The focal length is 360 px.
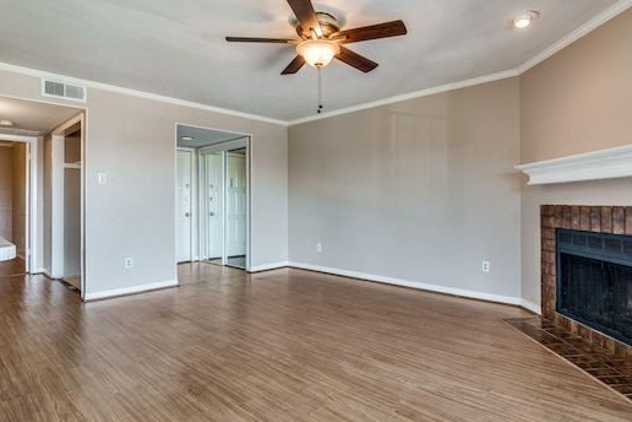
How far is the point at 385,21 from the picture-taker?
2703 millimetres

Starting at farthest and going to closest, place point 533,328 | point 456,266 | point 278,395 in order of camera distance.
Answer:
point 456,266 > point 533,328 > point 278,395

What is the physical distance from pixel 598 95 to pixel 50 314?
549 centimetres

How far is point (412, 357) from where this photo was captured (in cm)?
265

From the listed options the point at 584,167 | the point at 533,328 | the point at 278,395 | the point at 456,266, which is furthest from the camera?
the point at 456,266

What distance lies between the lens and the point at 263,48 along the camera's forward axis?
3.20m

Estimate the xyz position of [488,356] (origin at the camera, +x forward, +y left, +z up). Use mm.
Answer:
(2631, -1298, -1090)

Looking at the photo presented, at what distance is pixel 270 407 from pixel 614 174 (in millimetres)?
2719

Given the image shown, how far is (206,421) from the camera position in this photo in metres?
1.97

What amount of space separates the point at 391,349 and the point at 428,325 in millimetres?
669

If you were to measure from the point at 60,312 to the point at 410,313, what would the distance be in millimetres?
3702

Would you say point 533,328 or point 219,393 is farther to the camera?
point 533,328

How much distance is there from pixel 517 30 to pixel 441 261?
2624mm

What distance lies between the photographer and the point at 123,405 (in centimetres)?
215

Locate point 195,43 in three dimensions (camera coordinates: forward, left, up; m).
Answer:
(3.16, 1.05, 1.47)

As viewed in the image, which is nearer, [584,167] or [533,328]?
[584,167]

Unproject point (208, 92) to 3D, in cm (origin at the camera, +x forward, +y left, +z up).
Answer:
(458, 135, 150)

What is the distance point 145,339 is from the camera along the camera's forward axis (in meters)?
3.15

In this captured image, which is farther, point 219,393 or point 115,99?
point 115,99

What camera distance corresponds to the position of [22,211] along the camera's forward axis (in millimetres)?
7574

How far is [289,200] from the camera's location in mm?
6274

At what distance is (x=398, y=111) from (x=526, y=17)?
2202 millimetres

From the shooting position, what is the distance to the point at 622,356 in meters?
2.48
